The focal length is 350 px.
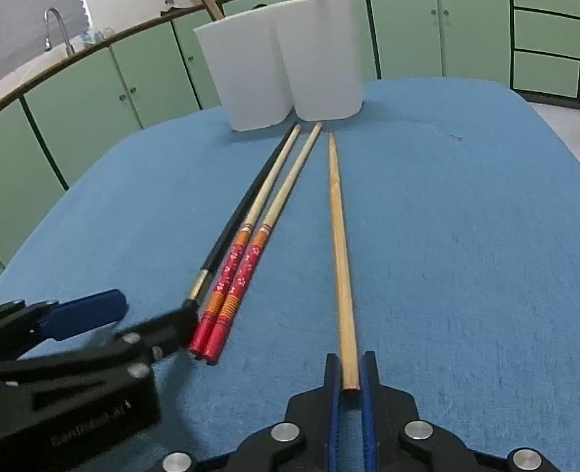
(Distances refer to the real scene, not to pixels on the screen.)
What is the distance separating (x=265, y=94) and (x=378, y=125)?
4.59 inches

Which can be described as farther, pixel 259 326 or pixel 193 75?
pixel 193 75

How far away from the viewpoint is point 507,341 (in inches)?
4.48

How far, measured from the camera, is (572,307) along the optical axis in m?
0.113

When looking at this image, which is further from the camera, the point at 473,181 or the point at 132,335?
the point at 473,181

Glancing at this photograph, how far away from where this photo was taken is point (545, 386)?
0.307 feet

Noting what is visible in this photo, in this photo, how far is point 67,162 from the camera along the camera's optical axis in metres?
1.271

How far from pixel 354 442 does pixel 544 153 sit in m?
0.236

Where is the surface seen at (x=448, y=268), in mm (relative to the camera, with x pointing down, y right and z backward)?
(15, 73, -151)

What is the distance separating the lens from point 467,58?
4.860 feet

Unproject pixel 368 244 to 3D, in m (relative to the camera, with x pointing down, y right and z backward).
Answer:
(0.004, 0.040, -0.178)

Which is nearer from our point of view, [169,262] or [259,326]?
[259,326]

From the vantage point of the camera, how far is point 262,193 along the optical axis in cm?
23.7

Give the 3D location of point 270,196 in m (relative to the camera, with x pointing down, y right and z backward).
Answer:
(-0.027, -0.013, -0.239)

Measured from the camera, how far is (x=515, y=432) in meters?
0.086

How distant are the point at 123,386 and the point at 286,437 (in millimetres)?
52

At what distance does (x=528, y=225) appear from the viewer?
0.513 feet

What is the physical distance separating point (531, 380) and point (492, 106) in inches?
11.02

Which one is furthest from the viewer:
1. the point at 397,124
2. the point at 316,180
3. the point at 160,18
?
the point at 160,18

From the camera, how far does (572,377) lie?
9.1cm

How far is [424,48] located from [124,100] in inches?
59.34

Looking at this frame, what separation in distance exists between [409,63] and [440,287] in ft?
6.166

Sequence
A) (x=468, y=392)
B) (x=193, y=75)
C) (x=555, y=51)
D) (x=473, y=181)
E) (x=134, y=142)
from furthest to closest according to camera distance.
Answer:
(x=193, y=75) > (x=555, y=51) > (x=134, y=142) > (x=473, y=181) > (x=468, y=392)
